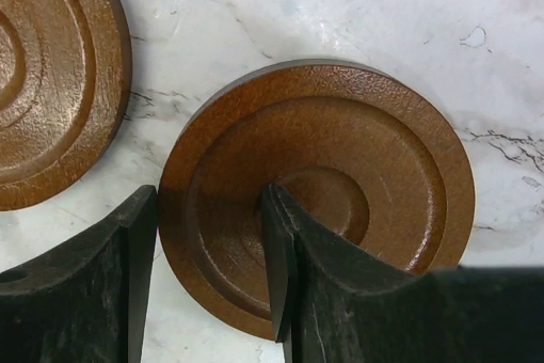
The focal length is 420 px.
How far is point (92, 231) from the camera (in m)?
0.101
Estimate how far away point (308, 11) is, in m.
0.135
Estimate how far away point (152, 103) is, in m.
0.147
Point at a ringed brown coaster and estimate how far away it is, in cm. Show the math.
Location: (337, 132)
Opposite edges: (163, 244), (453, 130)
Apparent size = √((453 - 163)² + (244 - 130)²) = 312 px
Physical size ≈ 10.6 cm
Depth = focal length · physical size / apparent size = 420 · 10.6 / 312 = 14.3 cm
